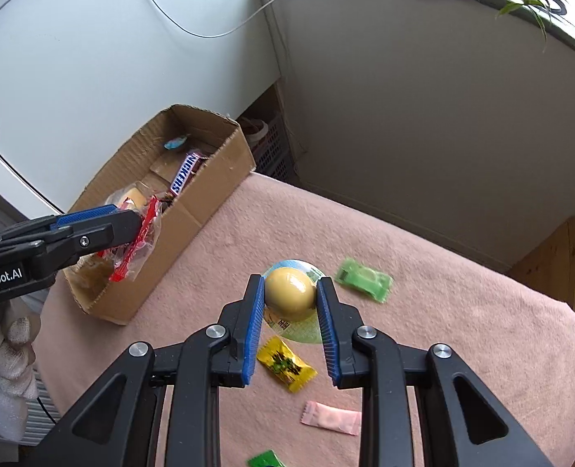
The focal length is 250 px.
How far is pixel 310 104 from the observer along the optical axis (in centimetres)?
67.7

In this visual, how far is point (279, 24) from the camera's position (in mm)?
471

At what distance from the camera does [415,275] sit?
205 millimetres

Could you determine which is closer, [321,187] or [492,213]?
[492,213]

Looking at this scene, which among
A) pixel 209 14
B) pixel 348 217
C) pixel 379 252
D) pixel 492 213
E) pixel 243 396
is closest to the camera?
pixel 243 396

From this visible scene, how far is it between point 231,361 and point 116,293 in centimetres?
19.5

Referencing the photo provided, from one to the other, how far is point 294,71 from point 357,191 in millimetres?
493

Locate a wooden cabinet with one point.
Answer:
[559,255]

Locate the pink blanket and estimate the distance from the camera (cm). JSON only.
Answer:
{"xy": [451, 309], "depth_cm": 18.3}

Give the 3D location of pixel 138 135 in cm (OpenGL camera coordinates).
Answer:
(-21.5, 13.8, -30.2)

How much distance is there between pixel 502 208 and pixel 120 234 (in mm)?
860

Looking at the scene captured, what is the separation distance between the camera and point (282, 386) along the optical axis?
186 millimetres

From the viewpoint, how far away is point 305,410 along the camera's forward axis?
0.170 metres

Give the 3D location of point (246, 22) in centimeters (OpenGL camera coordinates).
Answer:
(-9.6, 48.3, -43.1)

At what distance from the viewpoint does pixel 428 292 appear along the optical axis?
195 mm

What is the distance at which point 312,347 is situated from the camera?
197mm

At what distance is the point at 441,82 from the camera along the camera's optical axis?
398 millimetres

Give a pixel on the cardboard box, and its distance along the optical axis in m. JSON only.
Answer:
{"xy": [204, 189], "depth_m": 0.244}

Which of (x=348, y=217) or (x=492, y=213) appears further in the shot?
(x=492, y=213)

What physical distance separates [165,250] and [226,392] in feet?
0.492

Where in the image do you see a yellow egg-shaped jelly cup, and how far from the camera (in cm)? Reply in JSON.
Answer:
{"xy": [290, 299], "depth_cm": 11.6}
